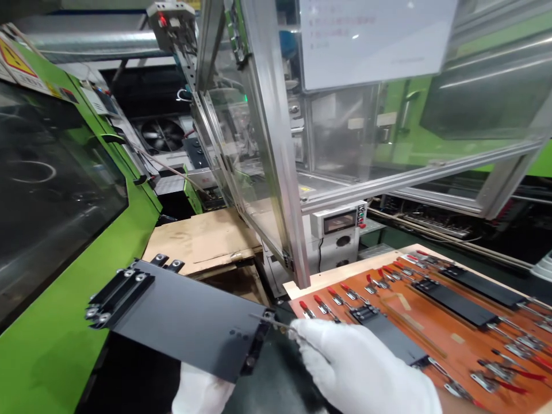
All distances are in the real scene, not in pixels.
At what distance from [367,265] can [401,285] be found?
15.6 centimetres

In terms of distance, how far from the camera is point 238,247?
2.436 ft

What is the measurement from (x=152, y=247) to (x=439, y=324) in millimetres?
1202

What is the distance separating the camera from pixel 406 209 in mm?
2112

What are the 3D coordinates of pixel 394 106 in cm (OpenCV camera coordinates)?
(92.9, -105.8, 156.6)

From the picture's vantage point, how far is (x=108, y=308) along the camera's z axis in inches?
7.01

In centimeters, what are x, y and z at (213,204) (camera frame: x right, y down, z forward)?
(-122.3, -5.7, 342.7)

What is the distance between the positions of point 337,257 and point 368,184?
1.101 meters

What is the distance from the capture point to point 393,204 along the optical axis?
2.199m

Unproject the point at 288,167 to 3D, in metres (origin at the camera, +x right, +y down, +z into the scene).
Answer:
(0.016, -0.075, 0.263)

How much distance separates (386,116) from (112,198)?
1.638 meters

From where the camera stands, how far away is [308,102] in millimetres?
1123

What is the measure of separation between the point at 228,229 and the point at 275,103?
2.566 ft

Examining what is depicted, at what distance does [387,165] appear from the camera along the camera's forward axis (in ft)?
6.268

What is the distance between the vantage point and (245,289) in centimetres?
125.1

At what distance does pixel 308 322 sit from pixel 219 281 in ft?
4.486

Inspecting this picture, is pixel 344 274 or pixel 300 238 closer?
pixel 300 238

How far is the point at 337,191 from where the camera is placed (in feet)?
1.098

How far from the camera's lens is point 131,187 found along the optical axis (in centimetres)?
96.0
